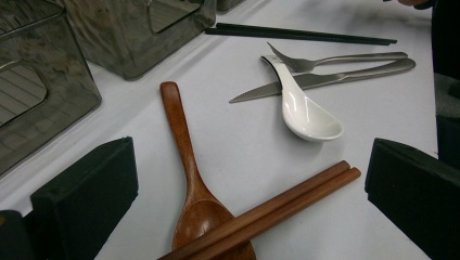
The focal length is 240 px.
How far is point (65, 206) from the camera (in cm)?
5.3
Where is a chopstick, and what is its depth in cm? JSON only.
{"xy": [235, 232], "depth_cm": 13.0}
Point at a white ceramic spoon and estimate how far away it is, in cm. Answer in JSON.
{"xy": [308, 120], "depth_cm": 19.1}
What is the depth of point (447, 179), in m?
0.06
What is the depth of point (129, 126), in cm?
18.8
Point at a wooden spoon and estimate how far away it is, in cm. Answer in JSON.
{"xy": [205, 213], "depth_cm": 13.8}
